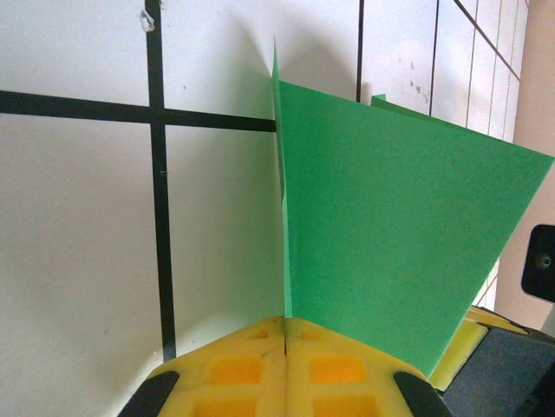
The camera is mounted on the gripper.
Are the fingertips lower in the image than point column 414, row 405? no
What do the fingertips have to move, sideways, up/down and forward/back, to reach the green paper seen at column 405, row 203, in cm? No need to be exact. 4 cm to the right; 3 cm up; 3 cm forward
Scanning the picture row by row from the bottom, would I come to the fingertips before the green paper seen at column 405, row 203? yes
